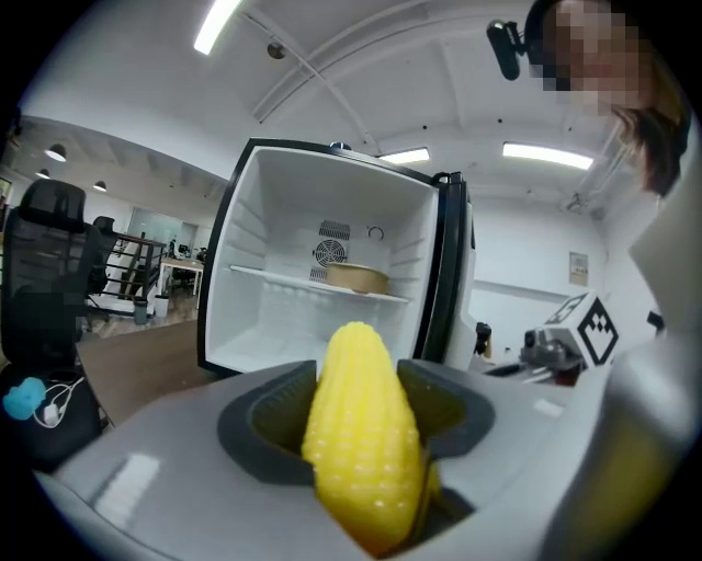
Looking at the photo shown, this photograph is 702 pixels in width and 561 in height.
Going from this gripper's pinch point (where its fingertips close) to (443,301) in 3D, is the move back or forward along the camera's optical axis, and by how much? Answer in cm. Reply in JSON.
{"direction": "forward", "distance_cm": 14.9}

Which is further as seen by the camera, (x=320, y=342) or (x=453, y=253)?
(x=320, y=342)

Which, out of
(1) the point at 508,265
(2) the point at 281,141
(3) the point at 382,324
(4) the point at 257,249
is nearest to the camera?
(2) the point at 281,141

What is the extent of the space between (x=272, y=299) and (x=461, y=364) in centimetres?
48.7

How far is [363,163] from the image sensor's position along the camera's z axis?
0.28 metres

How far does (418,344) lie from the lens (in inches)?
11.29

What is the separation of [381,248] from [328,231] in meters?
0.17

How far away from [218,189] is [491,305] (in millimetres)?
6482

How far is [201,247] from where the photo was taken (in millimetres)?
3106

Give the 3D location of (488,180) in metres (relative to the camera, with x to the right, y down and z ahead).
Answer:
(2.466, -1.835, 2.256)

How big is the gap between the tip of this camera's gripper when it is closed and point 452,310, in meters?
0.21

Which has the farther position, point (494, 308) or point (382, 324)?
point (494, 308)

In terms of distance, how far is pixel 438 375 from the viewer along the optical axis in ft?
0.26

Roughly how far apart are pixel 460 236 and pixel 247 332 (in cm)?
52.1

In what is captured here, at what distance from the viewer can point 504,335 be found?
2.21 m

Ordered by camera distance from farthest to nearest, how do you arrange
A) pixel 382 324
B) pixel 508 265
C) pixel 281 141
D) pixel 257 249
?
pixel 508 265 > pixel 382 324 > pixel 257 249 > pixel 281 141

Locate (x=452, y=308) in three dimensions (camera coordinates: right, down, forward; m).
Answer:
(0.166, 0.048, 0.253)

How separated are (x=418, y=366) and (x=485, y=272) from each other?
11.110ft

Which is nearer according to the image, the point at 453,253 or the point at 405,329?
the point at 453,253

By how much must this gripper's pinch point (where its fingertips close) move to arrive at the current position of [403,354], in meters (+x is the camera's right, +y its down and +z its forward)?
(0.087, 0.092, 0.188)

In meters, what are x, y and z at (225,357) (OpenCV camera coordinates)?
(-0.248, 0.151, 0.254)

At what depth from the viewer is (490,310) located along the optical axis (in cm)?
245.0

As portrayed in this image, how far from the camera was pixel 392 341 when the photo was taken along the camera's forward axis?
357mm

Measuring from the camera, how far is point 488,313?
2.47m

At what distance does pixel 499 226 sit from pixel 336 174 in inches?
137.78

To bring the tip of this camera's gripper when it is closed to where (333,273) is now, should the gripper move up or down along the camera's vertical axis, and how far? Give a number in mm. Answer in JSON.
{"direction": "up", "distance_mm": 66}

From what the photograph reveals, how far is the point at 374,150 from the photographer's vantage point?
97.19 inches
